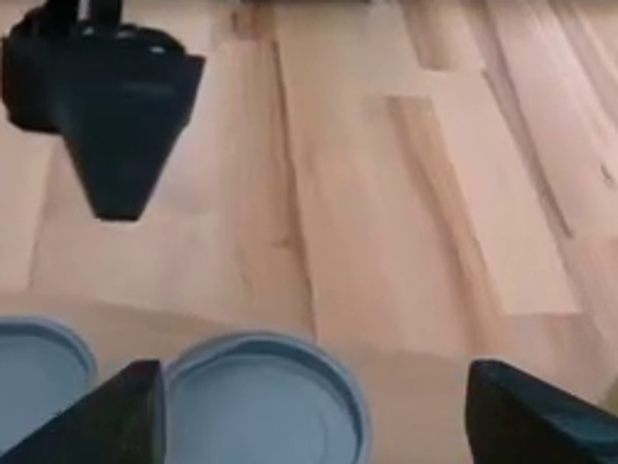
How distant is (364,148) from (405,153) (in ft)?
0.08

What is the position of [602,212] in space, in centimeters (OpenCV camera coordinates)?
(16.1, -1.1, 45.2)

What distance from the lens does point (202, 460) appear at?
213 mm

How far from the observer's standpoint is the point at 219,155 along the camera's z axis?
0.46m

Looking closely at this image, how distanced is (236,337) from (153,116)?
0.07 metres

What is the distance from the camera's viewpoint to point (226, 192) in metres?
0.43

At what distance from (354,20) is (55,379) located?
14.75 inches

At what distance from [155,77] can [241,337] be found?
0.08m

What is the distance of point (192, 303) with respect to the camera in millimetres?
378

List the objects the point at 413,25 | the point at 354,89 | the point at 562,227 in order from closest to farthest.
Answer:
1. the point at 562,227
2. the point at 354,89
3. the point at 413,25

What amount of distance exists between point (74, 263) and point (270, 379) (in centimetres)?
18.4

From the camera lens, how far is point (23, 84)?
0.23 metres

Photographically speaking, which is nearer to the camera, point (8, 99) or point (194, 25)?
point (8, 99)

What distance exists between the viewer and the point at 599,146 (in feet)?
1.62

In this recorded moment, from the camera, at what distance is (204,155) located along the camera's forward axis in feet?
1.49

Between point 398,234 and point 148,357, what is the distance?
170 mm

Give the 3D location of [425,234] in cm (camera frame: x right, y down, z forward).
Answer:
(6.1, 0.2, 42.7)

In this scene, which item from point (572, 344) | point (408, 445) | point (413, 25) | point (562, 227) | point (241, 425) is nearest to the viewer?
point (241, 425)

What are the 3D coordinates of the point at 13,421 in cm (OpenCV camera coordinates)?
(-10.0, 6.4, 25.9)

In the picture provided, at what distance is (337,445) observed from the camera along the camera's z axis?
22.2 cm

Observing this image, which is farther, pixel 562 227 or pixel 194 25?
pixel 194 25

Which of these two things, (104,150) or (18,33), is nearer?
(104,150)

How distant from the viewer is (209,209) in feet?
1.39
